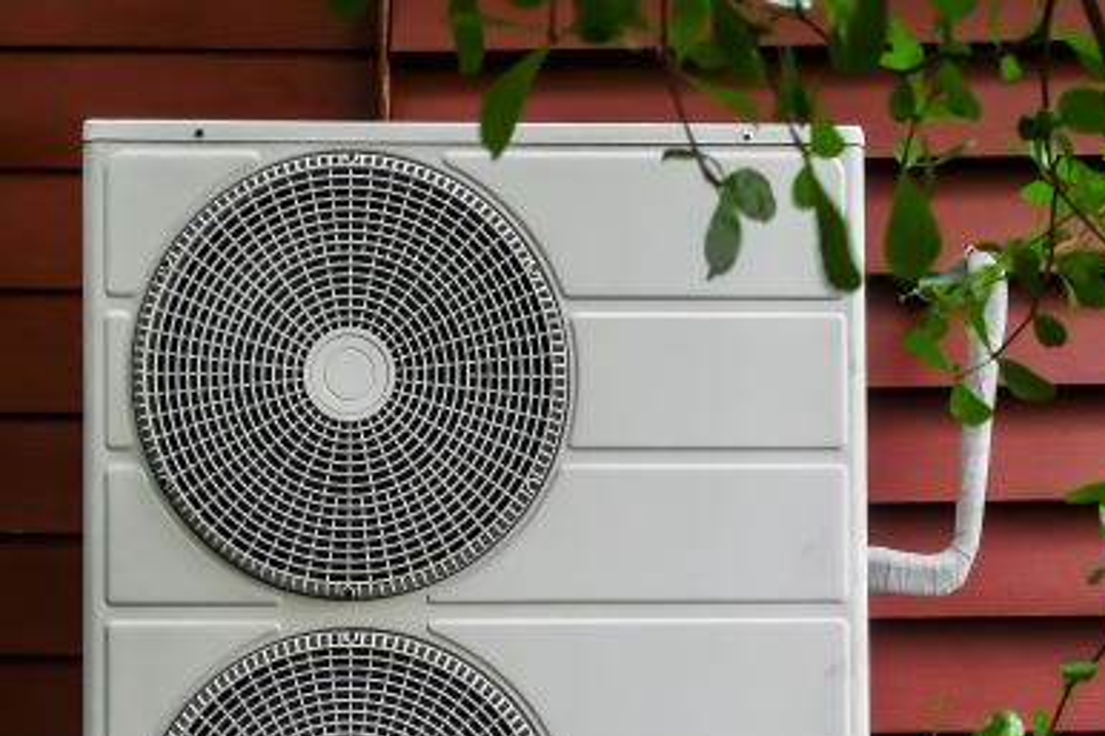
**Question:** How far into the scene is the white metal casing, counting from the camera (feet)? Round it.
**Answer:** 12 ft

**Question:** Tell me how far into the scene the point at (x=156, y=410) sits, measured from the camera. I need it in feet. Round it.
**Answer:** 12 ft

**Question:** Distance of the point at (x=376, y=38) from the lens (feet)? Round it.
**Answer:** 15 ft

